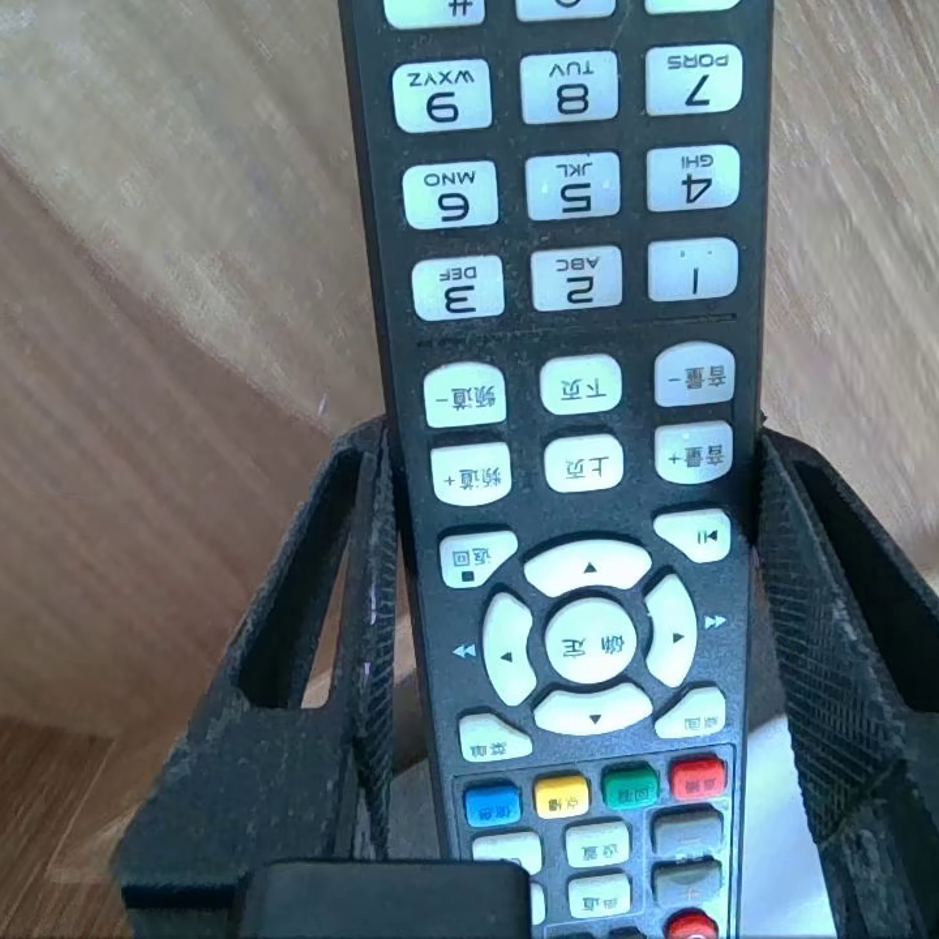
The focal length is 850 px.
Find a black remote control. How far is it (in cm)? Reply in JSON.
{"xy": [564, 115], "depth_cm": 9.6}
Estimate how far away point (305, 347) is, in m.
0.163
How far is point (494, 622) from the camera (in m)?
0.113
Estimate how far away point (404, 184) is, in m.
0.098
